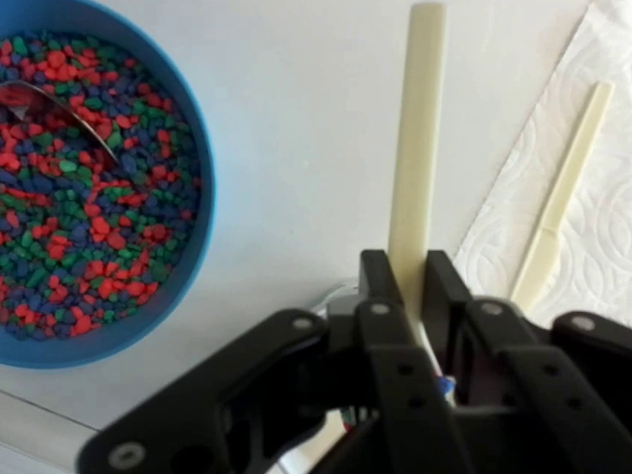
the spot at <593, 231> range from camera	30.6 centimeters
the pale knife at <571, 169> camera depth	30.1 centimeters
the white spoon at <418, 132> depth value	15.1 centimeters
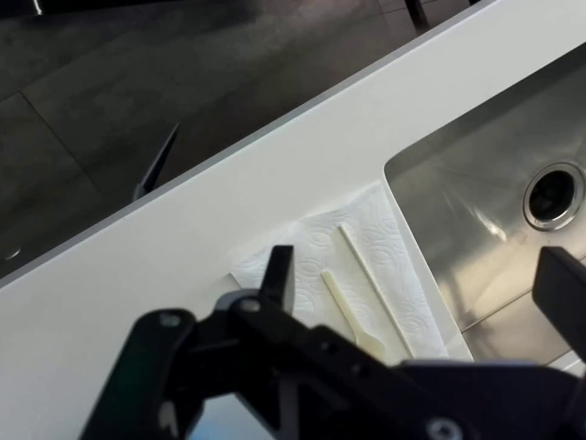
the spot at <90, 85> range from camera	116.7 centimeters
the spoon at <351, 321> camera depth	51.7 centimeters
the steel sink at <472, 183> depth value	67.9 centimeters
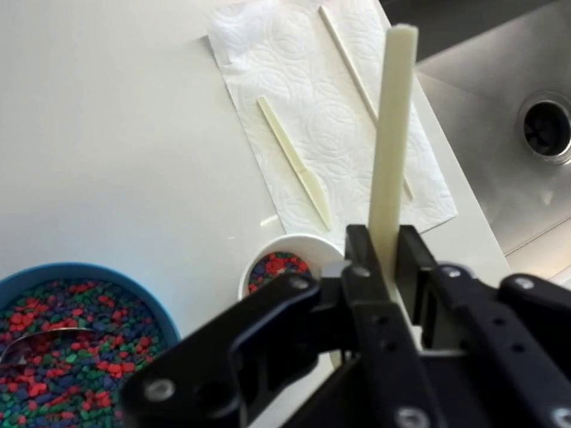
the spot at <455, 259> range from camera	45.8 centimeters
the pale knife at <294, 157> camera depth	43.6 centimeters
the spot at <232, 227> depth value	42.4 centimeters
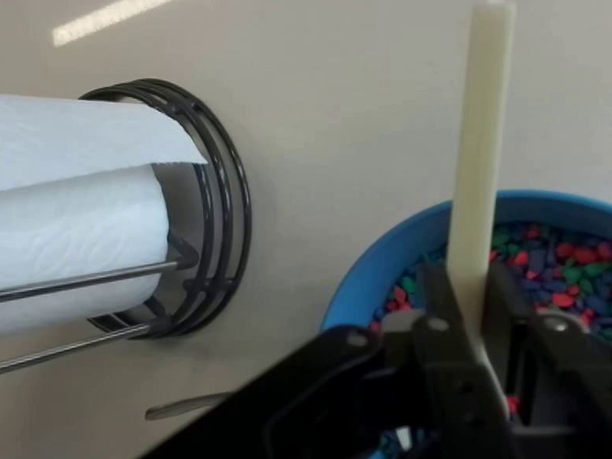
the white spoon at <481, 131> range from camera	14.0 centimeters
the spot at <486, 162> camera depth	14.1 centimeters
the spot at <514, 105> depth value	25.2 centimeters
